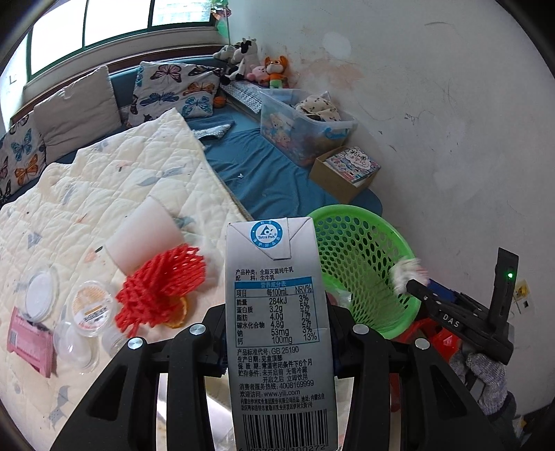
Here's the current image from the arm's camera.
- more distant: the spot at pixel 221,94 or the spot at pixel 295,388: spot at pixel 221,94
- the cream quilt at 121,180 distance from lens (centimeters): 30.4
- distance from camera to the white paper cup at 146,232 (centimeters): 19.9
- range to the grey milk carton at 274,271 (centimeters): 9.0
